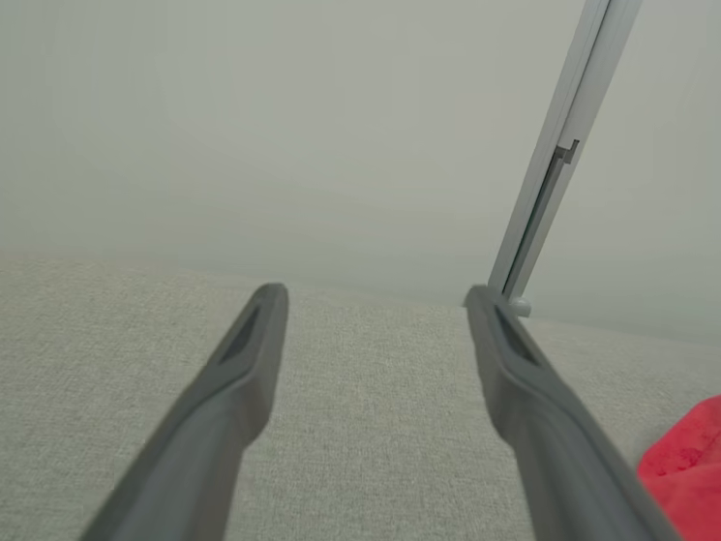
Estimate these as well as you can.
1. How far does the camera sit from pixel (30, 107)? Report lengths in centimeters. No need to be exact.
67 cm.
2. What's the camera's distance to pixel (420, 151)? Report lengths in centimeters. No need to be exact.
About 67 cm.
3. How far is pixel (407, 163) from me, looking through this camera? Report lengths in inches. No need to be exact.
Looks like 27 in.
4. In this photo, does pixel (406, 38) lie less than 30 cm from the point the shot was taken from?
nope
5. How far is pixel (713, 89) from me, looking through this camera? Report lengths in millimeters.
Depth: 613 mm.
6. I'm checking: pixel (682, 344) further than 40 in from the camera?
nope
